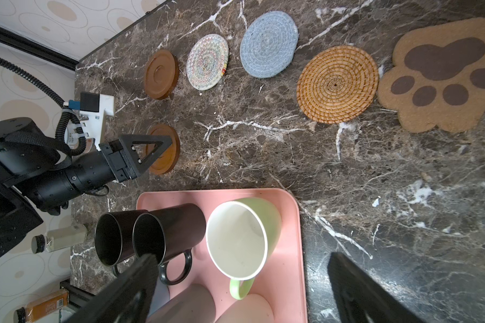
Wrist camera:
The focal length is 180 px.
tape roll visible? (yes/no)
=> No
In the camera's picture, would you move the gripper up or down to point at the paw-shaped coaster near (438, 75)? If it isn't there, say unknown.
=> Up
